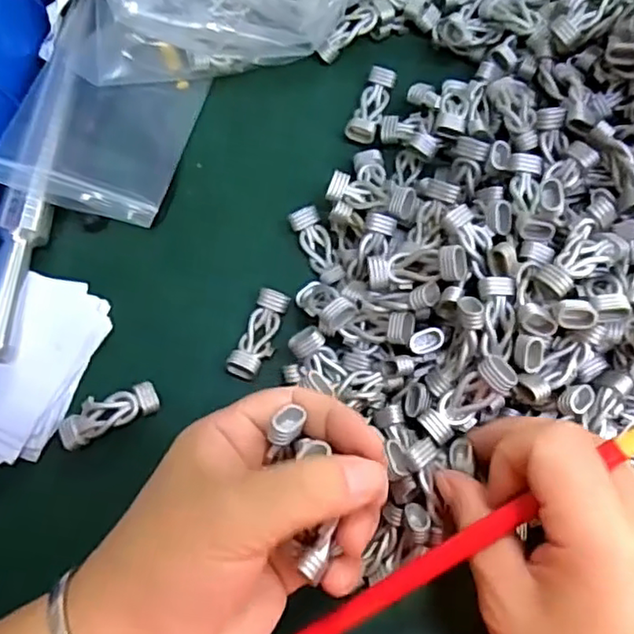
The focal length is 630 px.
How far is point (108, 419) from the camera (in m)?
0.287
